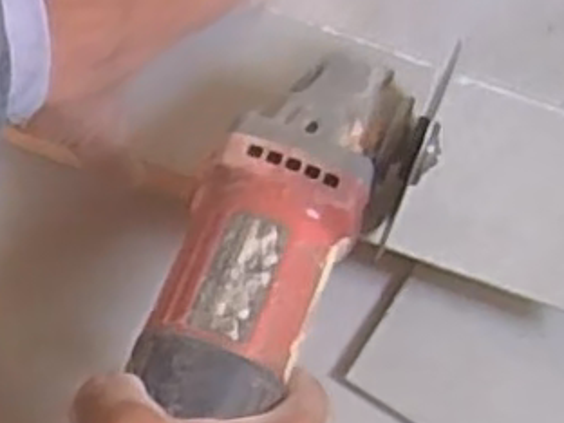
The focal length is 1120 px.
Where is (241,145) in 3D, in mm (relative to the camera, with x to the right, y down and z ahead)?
(-16, -26, 449)

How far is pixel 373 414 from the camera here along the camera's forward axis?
0.558m

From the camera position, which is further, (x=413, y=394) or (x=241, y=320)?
(x=413, y=394)

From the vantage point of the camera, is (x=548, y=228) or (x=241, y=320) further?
(x=548, y=228)

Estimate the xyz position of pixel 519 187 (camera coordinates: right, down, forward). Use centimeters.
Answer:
(11.4, -1.2, 53.4)

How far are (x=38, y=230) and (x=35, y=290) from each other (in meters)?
0.031

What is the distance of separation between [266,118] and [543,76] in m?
0.219

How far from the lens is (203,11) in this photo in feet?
1.694

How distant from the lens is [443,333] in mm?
565

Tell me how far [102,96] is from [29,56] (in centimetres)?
5.1

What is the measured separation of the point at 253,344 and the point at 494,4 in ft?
0.953

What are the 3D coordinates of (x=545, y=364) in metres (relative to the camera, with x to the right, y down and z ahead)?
(0.132, 0.077, 0.560)

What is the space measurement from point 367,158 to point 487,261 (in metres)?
0.107

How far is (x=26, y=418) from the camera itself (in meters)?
0.564

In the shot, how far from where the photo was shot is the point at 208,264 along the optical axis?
43.3cm

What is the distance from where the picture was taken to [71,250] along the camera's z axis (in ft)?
1.911

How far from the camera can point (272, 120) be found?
45.5 centimetres

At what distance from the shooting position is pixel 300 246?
1.435 ft

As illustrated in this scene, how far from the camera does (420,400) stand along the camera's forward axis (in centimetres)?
55.9

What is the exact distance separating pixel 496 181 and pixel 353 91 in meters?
0.105
